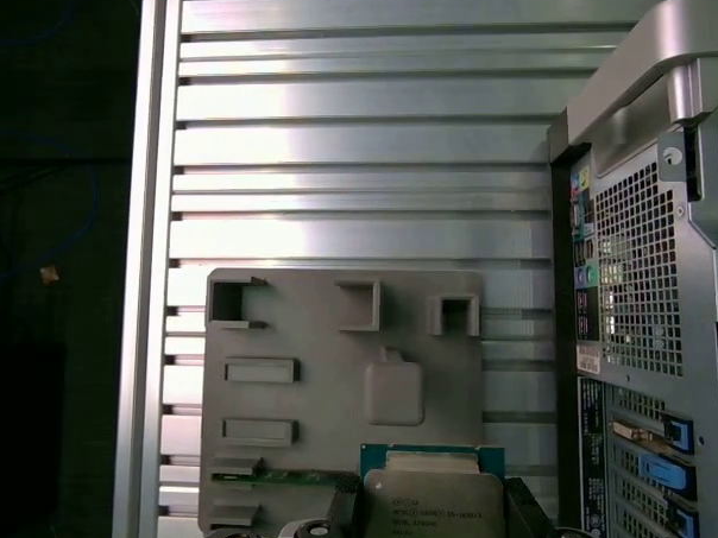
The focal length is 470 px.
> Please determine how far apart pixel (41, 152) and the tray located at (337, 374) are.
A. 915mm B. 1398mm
B.
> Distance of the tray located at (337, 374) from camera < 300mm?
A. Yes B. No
B.
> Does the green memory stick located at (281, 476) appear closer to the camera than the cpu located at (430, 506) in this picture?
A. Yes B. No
B.
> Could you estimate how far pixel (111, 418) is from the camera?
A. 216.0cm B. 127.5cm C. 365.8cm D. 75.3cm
B.
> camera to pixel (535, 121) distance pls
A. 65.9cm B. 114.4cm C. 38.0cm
C.
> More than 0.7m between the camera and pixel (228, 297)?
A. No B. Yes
A.
